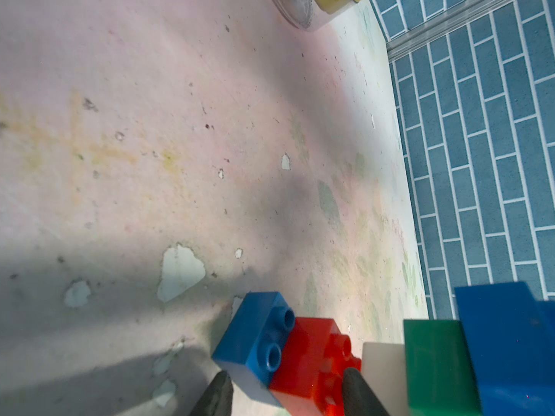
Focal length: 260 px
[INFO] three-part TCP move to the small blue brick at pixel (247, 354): left by 14 millimeters; up by 8 millimeters; forward by 1 millimeter
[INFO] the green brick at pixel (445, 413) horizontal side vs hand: right
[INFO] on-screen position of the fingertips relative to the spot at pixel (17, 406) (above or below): above
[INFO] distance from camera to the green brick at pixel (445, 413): 76 millimeters
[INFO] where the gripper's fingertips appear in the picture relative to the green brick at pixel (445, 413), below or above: above
